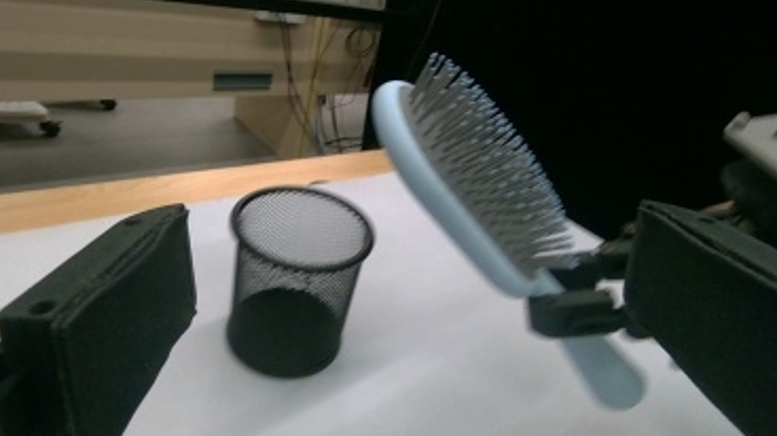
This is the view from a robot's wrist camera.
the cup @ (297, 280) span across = 72 millimetres
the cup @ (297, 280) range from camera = 258 millimetres
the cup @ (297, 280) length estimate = 127 millimetres
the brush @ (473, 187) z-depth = 203 millimetres
